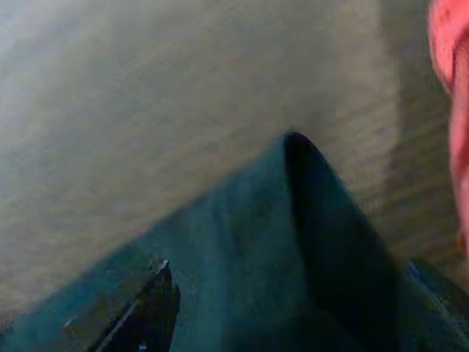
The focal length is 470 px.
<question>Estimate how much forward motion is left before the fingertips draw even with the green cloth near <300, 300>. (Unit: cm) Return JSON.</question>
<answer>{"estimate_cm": 1.1}</answer>
